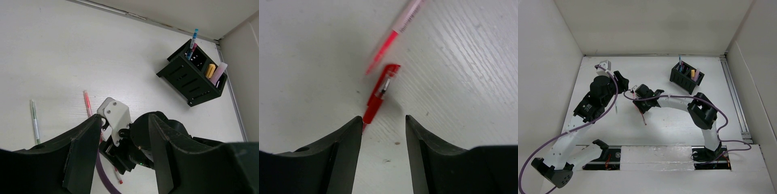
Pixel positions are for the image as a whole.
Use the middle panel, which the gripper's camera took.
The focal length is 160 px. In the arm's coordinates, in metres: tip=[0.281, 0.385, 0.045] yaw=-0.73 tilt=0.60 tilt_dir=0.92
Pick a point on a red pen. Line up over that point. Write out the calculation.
Red pen: pixel (380, 91)
Where the gripper would land: (384, 113)
Offset right in the picture ≈ -0.004 m
Offset up in the picture ≈ 0.024 m
Picture right, in the arm's axes = (cos(yaw), sin(yaw)) = (cos(-0.73), sin(-0.73)) = (0.745, -0.667)
Picture up, in the arm's axes = (-sin(yaw), cos(yaw)) = (0.667, 0.745)
Move = offset right * picture right + offset up * picture up = -0.004 * (0.745, -0.667) + 0.024 * (0.667, 0.745) = (0.013, 0.021) m
Target = tip + move = (0.281, 0.385) + (0.013, 0.021) = (0.294, 0.406) m
Length of the move = sqrt(0.013^2 + 0.021^2) = 0.025 m
Lined up before moving (within 0.02 m)? 0.025 >= 0.02, so no
